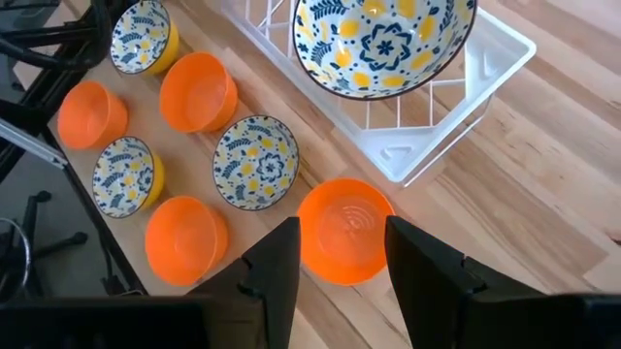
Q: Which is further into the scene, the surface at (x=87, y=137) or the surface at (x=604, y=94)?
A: the surface at (x=87, y=137)
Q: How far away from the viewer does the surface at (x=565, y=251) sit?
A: 32.2 cm
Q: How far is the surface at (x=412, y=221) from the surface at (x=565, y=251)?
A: 15.4 cm
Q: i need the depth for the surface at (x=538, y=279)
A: 32.7 cm
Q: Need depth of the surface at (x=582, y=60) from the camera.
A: 33.8 cm
